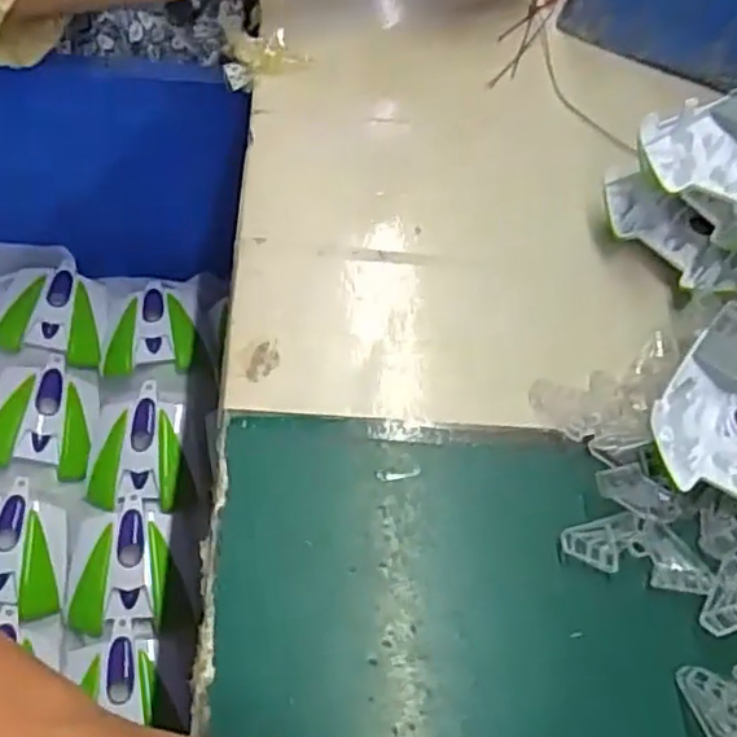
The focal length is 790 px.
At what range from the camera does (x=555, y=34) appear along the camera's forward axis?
1.851 feet

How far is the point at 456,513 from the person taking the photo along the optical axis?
0.37 m

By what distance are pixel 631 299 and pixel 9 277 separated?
1.765ft

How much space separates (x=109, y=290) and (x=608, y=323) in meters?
0.48

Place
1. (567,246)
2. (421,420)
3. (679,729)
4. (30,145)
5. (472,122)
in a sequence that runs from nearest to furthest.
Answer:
(679,729) < (421,420) < (567,246) < (472,122) < (30,145)

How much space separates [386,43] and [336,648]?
0.42 meters

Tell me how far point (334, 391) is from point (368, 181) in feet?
0.50

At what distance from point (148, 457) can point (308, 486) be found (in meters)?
0.30

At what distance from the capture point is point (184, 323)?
0.70 metres

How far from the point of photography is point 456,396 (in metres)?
0.41

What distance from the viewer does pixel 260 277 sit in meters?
0.43

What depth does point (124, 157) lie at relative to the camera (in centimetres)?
63.7

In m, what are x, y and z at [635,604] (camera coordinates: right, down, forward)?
(0.120, 0.107, 0.354)

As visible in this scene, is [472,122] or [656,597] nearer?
[656,597]

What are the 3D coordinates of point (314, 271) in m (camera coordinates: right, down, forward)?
(-0.031, -0.052, 0.438)

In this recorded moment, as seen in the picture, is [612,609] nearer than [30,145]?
Yes

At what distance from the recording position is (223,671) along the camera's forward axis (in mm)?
321

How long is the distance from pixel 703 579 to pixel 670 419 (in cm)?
7.5

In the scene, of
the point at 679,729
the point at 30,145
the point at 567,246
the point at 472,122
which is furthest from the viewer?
the point at 30,145

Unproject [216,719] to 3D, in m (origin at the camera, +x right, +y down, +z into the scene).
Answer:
(-0.063, 0.145, 0.310)

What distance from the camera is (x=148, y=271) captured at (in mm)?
728

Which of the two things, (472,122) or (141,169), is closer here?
(472,122)

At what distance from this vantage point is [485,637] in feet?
1.12
